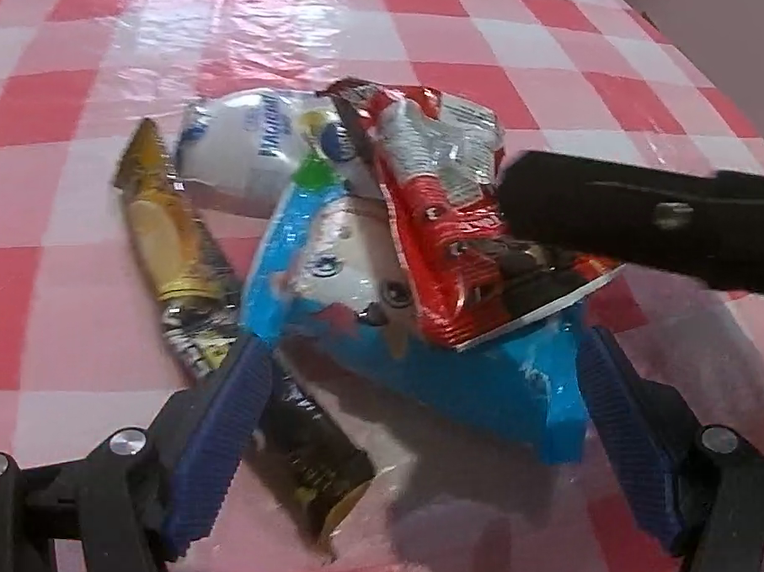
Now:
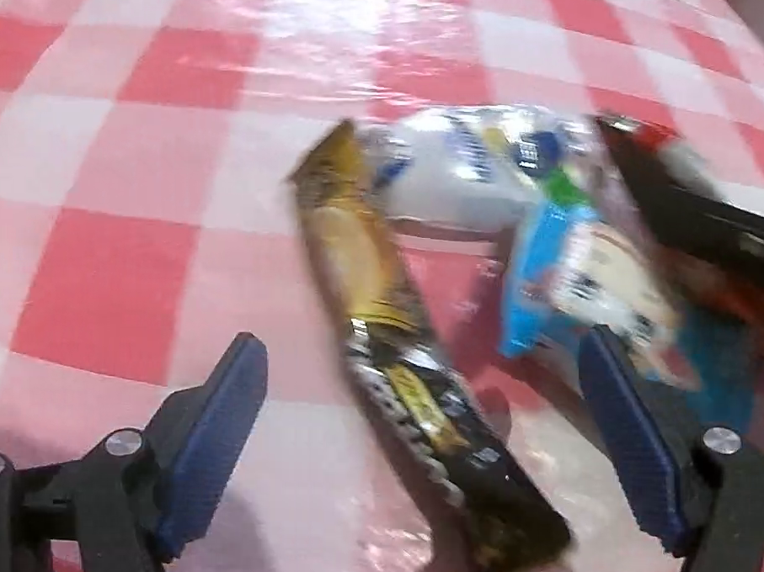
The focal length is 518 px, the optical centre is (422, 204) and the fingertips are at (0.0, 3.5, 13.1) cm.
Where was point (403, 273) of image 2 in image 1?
[209, 248]
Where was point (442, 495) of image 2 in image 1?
[250, 448]
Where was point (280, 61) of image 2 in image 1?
[113, 89]
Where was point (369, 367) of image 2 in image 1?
[181, 336]
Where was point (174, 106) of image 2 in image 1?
[23, 144]
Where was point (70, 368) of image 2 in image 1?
out of view
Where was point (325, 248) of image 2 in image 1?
[138, 238]
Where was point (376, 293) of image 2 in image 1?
[180, 269]
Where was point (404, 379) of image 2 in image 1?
[213, 343]
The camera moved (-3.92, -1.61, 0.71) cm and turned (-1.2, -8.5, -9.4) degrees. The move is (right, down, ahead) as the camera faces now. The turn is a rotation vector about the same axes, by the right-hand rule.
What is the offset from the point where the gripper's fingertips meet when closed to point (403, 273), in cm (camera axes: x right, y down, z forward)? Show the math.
Match in image 1: (209, 248)
Lens distortion: too large to triangulate
Depth ~ 15.3 cm
Right of the camera = (x - centre x) * depth / focal length = (403 - 422) * 15.3 / 518 = -0.6 cm
Down from the camera = (y - centre y) * depth / focal length = (273 - 204) * 15.3 / 518 = 2.0 cm
From the fingertips = (right, down, depth) - fingertips = (-0.6, 2.0, 15.3) - (0.0, 3.5, 13.1) = (-0.6, -1.5, 2.2) cm
Between the fingers? no
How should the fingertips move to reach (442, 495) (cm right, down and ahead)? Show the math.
Match in image 1: (250, 448)
Lens distortion: too large to triangulate
Depth ~ 11.3 cm
Right of the camera ~ 0.5 cm
Down from the camera ~ 7.2 cm
From the fingertips = (right, down, depth) - fingertips = (0.5, 7.2, 11.3) - (0.0, 3.5, 13.1) = (0.5, 3.7, -1.8) cm
Between the fingers? no
